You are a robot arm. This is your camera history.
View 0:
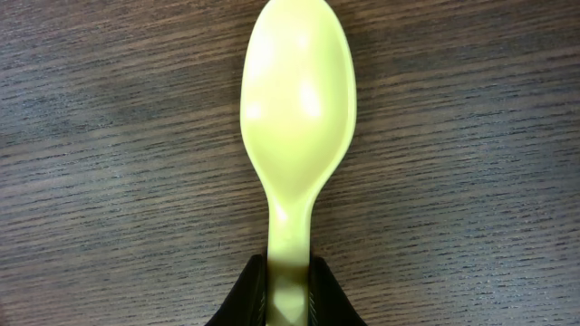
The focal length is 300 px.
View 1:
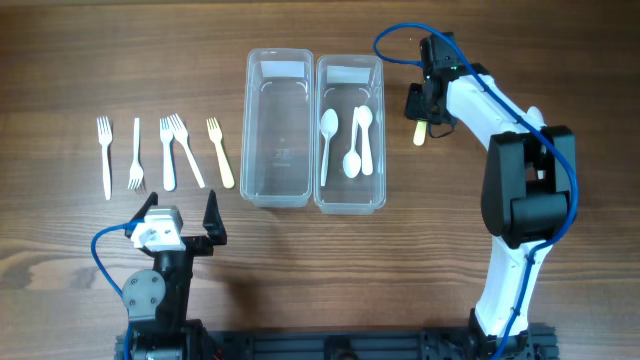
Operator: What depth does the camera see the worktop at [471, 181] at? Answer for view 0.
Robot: 9.3 cm.
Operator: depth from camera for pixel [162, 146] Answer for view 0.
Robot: 9.4 cm.
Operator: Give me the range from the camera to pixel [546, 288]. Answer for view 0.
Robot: 9.7 cm.
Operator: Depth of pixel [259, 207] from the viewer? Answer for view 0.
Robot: 9.6 cm.
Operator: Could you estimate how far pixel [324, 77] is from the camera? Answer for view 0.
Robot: 8.4 cm.
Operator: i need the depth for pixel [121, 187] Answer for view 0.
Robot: 9.6 cm.
